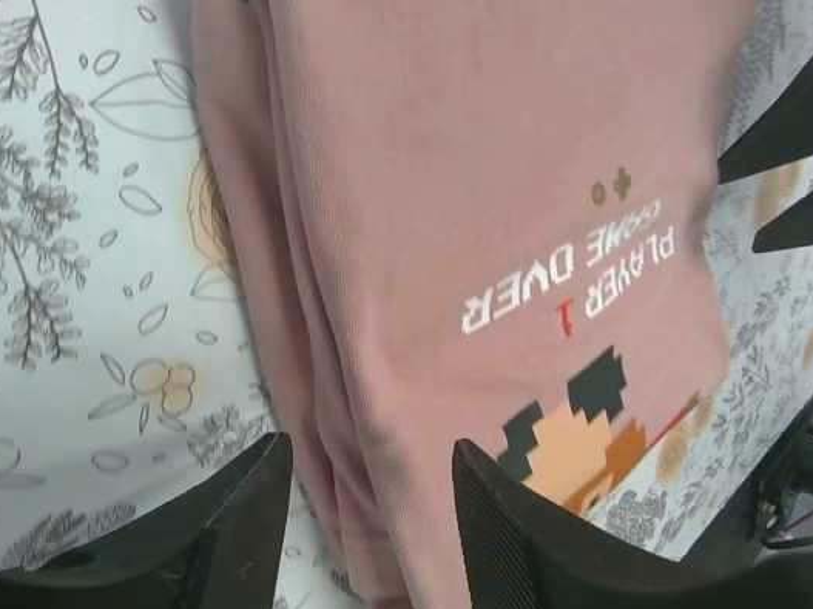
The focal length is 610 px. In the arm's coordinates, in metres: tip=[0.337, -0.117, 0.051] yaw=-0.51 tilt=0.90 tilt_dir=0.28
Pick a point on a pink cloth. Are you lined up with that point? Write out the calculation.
Pink cloth: at (468, 185)
Spot straight below the gripper: (314, 424)
Gap right in the picture: about 0.045 m
Gap up in the picture: about 0.062 m
Picture right, in the arm's axes = (cos(yaw), sin(yaw)) = (cos(-0.51), sin(-0.51)) = (0.873, -0.488)
Picture up, in the arm's axes = (-sin(yaw), cos(yaw)) = (0.488, 0.873)
Move = gap right * picture right + gap up * picture up = 0.045 * (0.873, -0.488) + 0.062 * (0.488, 0.873) = (0.070, 0.032) m
Goal = tip + move = (0.337, -0.117) + (0.070, 0.032) = (0.407, -0.085) m
Length of the move = sqrt(0.070^2 + 0.032^2) = 0.077 m
Lined up (within 0.02 m)? 0.077 >= 0.02, so no
